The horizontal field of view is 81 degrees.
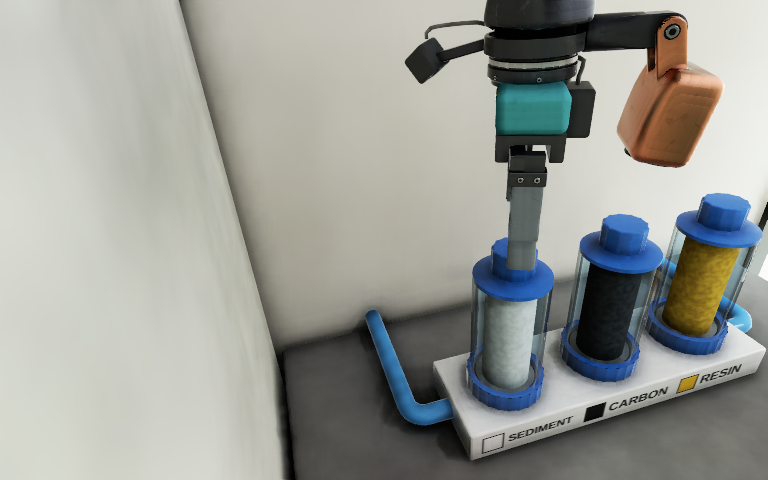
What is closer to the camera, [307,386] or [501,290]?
[501,290]

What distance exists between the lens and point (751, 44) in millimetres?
605

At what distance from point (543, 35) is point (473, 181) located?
0.984 ft

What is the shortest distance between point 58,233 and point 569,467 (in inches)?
19.48

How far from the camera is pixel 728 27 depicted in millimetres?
583

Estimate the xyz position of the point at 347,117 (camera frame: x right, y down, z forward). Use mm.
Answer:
(-41, -138, 510)

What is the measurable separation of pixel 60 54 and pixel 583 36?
29.7 centimetres

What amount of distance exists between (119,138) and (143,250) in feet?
0.15

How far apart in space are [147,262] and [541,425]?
0.43 meters

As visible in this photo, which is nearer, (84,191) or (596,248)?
(84,191)

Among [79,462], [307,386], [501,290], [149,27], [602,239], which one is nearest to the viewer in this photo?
[79,462]

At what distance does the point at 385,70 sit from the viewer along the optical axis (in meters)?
0.50

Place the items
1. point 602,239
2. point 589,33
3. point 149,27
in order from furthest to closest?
point 602,239
point 589,33
point 149,27

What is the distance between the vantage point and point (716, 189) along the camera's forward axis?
718mm

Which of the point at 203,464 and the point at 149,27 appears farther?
the point at 149,27

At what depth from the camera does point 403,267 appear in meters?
0.63

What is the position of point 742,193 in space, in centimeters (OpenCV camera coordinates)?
(58.6, -7.6, 73.8)

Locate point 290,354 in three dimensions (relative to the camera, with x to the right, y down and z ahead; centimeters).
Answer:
(-13.0, 15.9, 62.9)

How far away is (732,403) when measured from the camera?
50.8 centimetres

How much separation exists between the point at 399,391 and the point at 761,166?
68.2 cm

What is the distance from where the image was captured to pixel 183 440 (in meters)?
0.19

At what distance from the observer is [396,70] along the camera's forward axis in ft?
1.64

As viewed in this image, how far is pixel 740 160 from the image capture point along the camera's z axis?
70.2 centimetres
